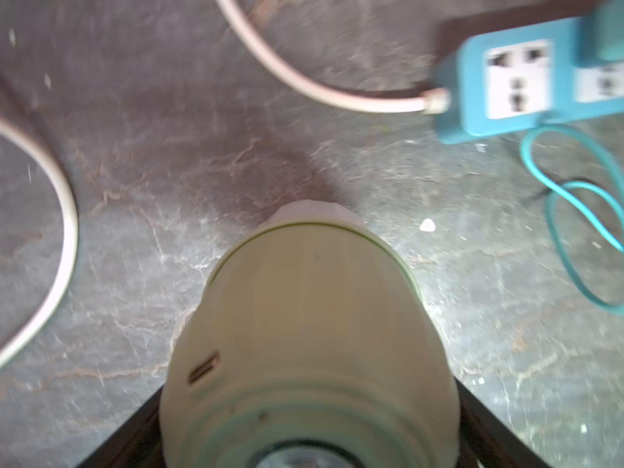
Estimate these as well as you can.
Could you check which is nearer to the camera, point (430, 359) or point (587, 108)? Point (430, 359), by the look of it.
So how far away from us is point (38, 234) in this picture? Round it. It's roughly 18 cm from the lens.
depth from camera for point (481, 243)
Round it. I'd estimate 19 cm.
